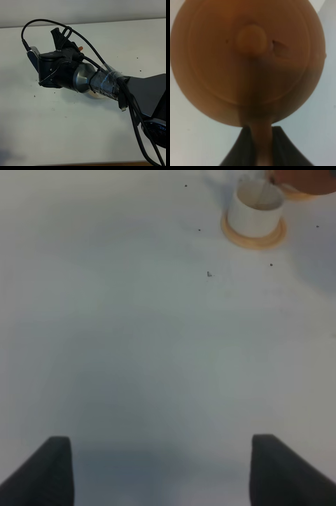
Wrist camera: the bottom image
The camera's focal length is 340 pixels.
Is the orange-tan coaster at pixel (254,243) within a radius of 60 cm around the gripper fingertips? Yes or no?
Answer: Yes
